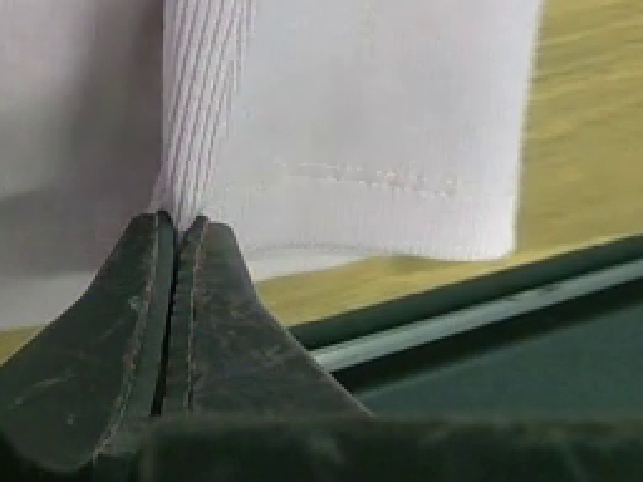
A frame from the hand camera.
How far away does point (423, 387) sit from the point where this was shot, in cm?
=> The depth of point (423, 387) is 23.2 cm.
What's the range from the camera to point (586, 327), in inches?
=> The depth of point (586, 327) is 10.0 in.
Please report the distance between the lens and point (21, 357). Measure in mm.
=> In camera coordinates, point (21, 357) has a depth of 92 mm.
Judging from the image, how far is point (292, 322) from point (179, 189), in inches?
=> The 3D distance between point (292, 322) and point (179, 189) comes to 2.5 in.
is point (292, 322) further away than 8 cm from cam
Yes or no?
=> yes
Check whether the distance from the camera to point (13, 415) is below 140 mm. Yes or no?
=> yes
